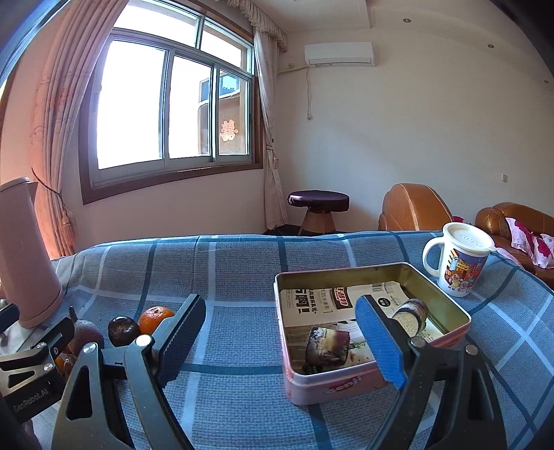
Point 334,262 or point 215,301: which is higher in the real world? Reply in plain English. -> It's point 334,262.
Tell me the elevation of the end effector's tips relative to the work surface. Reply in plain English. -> The drop is 9.9cm.
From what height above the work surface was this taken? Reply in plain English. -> The camera is at 18.2cm.
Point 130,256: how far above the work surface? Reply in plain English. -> Its height is 4.5cm.
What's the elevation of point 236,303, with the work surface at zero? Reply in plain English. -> It's 0.0cm up.
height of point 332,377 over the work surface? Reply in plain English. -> It's 4.2cm up.
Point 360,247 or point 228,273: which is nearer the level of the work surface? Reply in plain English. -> It's point 228,273.
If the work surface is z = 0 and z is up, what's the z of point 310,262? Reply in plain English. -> It's 3.1cm up.
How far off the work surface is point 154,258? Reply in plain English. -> It's 4.1cm up.
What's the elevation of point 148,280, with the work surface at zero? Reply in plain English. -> It's 2.0cm up.
